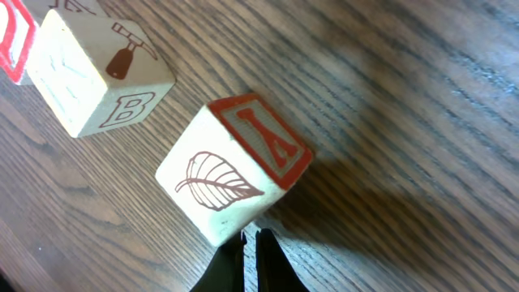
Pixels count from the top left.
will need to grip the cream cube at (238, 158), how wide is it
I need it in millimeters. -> Around 39 mm
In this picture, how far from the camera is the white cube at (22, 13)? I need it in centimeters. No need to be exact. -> Around 8 cm
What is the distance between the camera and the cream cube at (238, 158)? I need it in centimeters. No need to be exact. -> Around 6 cm
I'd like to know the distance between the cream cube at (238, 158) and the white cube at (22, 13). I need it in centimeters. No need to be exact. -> Around 8 cm
